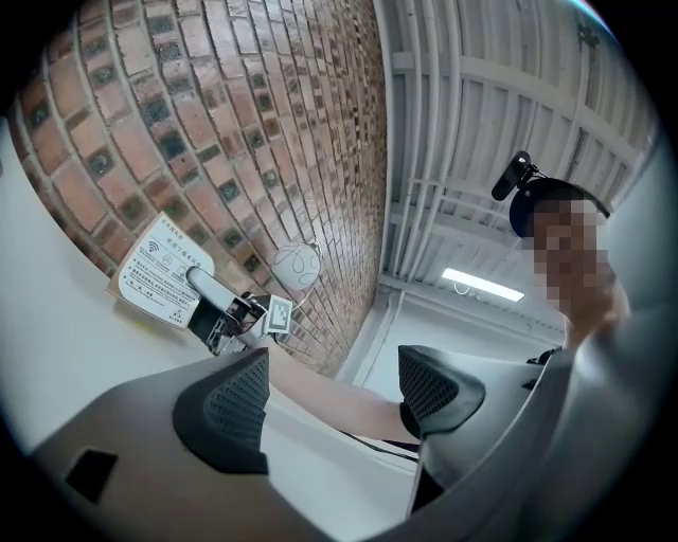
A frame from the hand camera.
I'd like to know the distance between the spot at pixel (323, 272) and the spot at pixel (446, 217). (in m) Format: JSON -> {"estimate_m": 1.931}
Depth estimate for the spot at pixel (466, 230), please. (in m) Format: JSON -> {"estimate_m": 1.656}
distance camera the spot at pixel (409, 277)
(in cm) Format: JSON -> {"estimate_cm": 255.7}
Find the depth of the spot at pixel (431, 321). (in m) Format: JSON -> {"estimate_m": 2.771}
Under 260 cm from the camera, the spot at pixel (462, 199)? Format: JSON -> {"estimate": true}
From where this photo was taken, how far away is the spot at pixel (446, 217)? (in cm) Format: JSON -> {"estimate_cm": 181.0}
